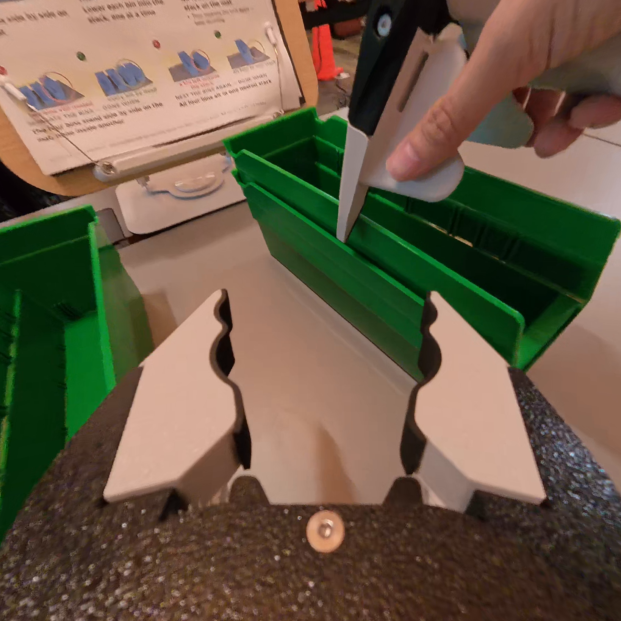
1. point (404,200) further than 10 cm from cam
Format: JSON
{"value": true}
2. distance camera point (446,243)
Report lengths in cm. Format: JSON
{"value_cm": 25.1}
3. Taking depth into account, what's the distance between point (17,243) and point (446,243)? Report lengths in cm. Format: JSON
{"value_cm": 36.5}
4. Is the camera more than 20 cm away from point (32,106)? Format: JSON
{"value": true}
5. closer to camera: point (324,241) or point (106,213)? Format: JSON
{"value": "point (324,241)"}
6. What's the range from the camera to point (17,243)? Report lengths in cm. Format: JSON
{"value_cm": 28.1}
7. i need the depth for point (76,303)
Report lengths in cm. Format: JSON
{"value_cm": 33.4}
